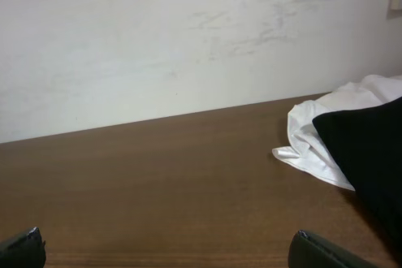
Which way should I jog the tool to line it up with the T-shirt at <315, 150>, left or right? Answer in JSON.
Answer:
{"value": "right"}
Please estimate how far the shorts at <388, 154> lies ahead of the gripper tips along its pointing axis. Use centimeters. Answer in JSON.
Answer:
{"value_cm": 23.3}
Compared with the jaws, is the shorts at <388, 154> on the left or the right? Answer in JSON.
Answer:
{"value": "right"}
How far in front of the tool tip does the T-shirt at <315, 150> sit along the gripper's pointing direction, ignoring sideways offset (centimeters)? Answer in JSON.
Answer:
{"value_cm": 28.5}
